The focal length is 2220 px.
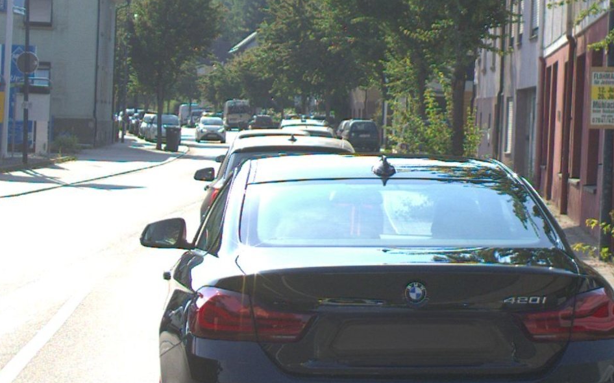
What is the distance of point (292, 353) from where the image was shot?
7534 mm

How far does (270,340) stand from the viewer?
7.58 metres

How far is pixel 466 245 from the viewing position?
8.19m

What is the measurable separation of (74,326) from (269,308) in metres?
9.15

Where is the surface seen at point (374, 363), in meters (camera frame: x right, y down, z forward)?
(0.23, 0.58, 7.59)

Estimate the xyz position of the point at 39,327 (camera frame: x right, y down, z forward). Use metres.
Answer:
(-1.98, 1.00, 16.46)

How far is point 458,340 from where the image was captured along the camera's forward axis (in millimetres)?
7591

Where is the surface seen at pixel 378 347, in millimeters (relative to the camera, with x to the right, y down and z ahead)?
(242, 526, 7582)

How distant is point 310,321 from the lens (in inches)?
299

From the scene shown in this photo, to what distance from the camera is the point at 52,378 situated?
43.9 ft

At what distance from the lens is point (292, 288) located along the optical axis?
296 inches

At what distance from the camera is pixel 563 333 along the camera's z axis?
753cm

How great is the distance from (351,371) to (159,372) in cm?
637

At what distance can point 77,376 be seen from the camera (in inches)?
526
